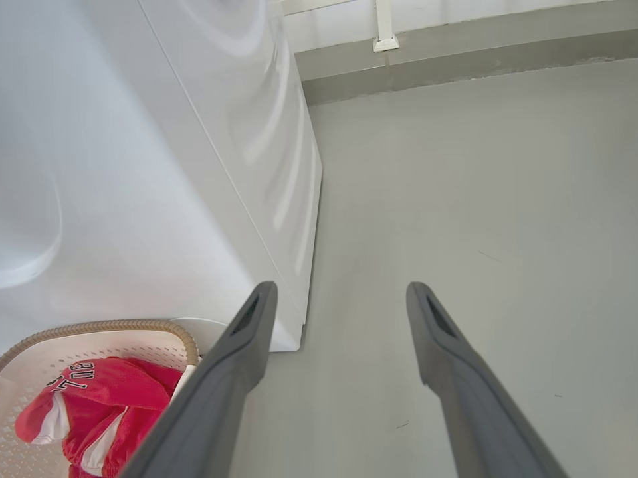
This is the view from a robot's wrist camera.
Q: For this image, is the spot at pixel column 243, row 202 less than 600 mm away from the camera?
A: yes
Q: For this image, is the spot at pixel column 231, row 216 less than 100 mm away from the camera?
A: no
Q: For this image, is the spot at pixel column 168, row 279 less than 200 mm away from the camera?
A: no
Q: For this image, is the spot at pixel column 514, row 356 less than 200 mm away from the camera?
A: no
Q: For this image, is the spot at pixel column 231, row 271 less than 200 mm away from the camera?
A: no
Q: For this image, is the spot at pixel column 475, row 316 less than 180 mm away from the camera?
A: no
